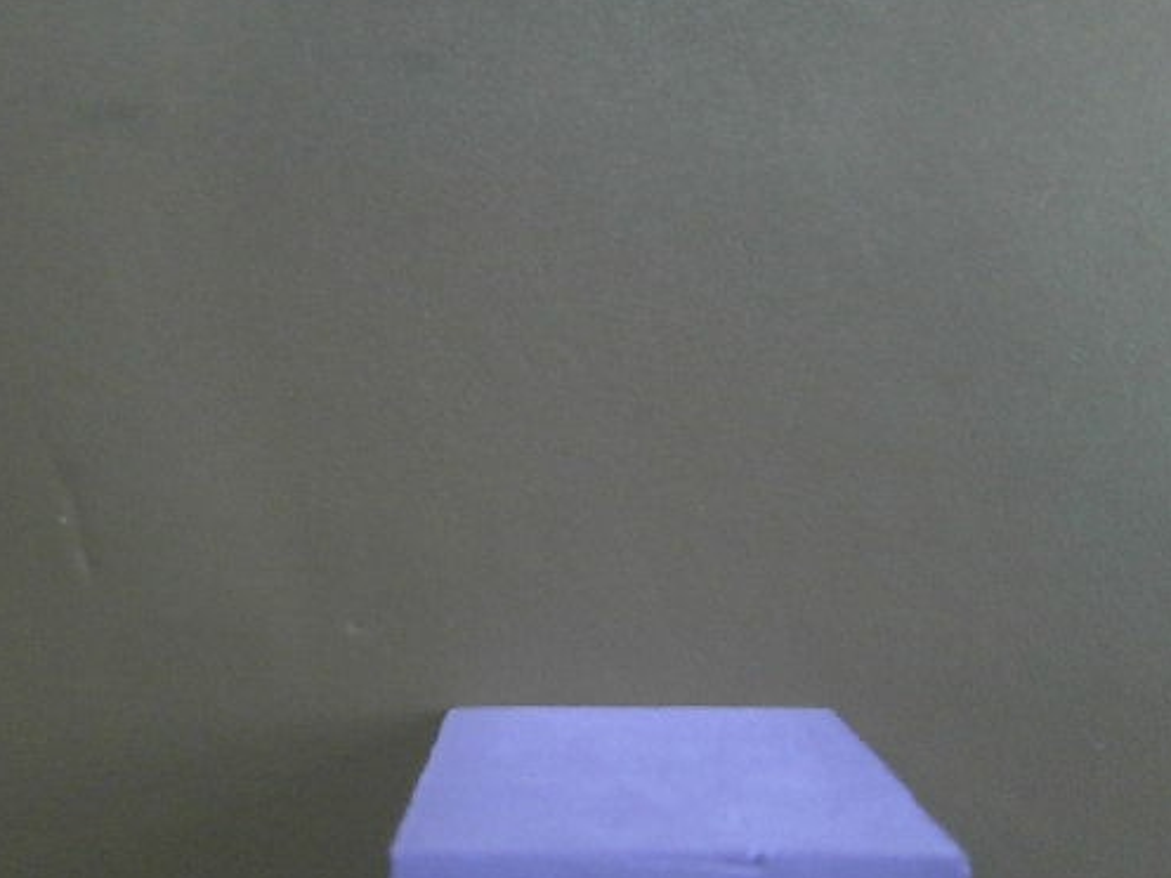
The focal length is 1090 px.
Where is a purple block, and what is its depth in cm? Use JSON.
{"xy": [591, 853], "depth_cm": 11.1}
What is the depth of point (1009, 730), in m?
0.175
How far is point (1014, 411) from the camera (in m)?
0.175
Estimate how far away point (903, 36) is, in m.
0.176
